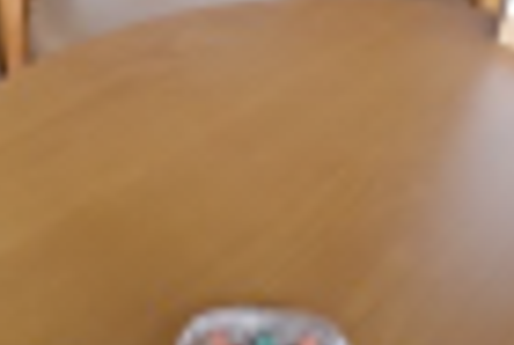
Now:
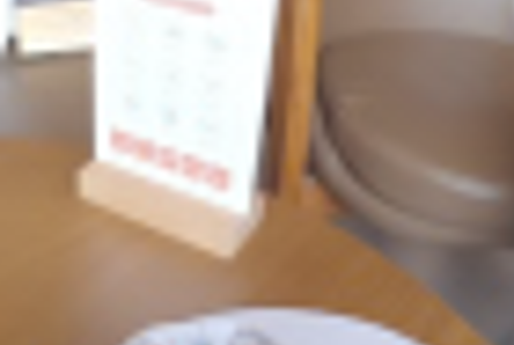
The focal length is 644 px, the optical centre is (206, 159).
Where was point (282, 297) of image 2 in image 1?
out of view
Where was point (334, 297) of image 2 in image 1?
out of view
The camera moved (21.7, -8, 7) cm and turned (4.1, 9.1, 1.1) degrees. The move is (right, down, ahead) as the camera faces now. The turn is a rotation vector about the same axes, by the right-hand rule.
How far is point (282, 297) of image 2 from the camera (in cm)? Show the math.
Same point in image 1: out of view, so can't triangulate
Depth ≈ 33.8 cm
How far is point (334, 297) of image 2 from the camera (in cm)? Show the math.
Same point in image 1: out of view, so can't triangulate
Depth ≈ 34.1 cm
